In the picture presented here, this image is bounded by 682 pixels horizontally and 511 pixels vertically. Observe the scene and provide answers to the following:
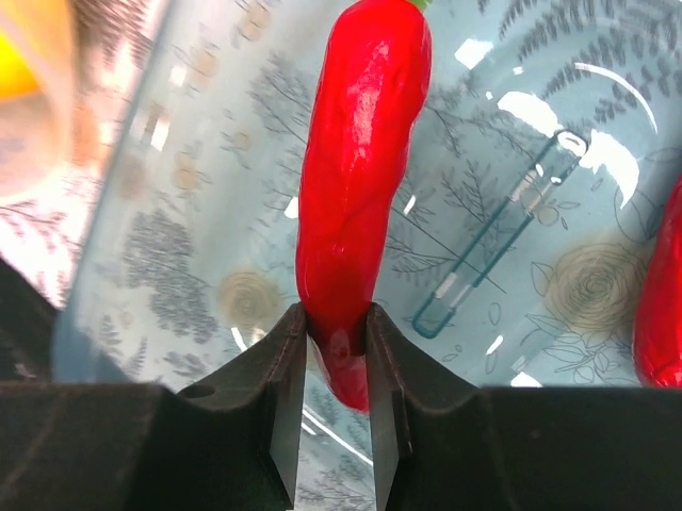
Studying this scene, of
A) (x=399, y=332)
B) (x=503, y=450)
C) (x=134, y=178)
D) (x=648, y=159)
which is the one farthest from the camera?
(x=134, y=178)

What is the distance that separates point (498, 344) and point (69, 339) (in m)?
0.276

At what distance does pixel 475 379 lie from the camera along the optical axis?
0.668 ft

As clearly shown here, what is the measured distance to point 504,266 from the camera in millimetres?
187

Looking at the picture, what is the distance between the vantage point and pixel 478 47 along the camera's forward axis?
170mm

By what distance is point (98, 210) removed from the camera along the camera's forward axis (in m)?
0.251

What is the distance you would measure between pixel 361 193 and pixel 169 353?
19.8cm

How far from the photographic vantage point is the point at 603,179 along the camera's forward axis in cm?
16.7

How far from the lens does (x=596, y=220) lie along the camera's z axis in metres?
0.172

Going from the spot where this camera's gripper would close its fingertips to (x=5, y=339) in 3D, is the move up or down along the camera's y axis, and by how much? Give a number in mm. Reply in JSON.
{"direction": "down", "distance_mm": 39}

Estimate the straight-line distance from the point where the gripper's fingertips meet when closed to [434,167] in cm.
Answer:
8.3

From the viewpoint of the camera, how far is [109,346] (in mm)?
276

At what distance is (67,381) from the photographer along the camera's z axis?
0.975ft

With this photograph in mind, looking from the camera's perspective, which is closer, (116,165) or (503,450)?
(503,450)

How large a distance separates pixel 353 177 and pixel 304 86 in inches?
3.96

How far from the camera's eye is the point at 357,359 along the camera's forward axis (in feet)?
0.470

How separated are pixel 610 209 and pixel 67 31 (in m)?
0.262

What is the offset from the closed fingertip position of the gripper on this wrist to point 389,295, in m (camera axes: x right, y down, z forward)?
(0.025, -0.002, 0.058)

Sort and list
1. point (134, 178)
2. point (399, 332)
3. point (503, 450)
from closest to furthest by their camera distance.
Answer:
point (503, 450) → point (399, 332) → point (134, 178)

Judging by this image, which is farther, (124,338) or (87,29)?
(124,338)

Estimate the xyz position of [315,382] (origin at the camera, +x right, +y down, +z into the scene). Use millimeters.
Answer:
(-14, 68, 232)

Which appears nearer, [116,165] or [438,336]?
[438,336]

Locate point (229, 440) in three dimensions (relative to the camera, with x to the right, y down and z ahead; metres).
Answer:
(-0.013, 0.021, 0.049)

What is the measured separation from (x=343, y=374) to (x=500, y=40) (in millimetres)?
144

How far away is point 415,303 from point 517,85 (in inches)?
4.14

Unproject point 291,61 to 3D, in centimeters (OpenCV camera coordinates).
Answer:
(-2.3, -9.3, 19.5)

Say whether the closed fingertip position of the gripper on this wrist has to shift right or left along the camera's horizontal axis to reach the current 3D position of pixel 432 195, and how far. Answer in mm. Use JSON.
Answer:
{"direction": "right", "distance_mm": 42}
